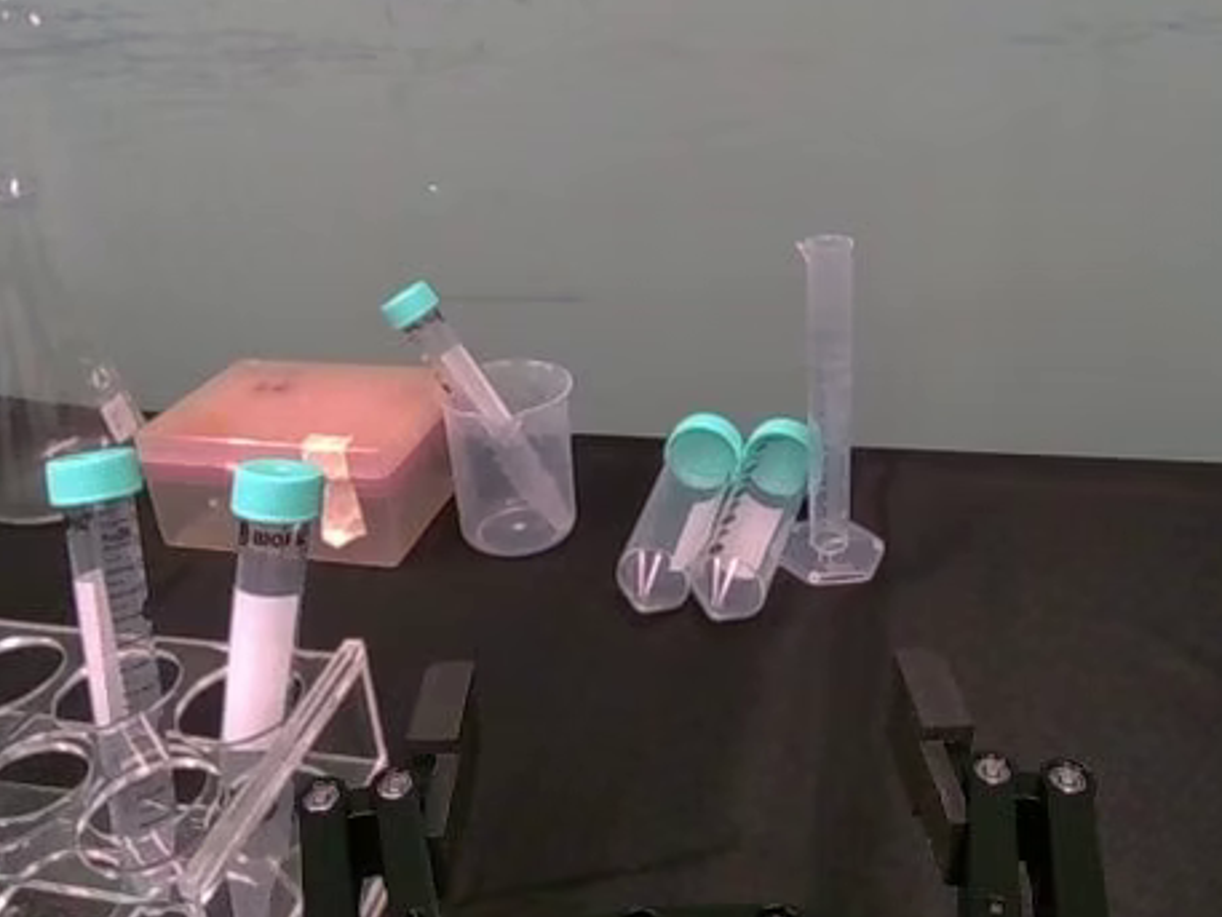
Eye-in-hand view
A grasp on the test tube at x=704, y=450 requires a jaw opening of about 2.9 cm.
In camera coordinates, the test tube at x=704, y=450 has a depth of 46.9 cm.
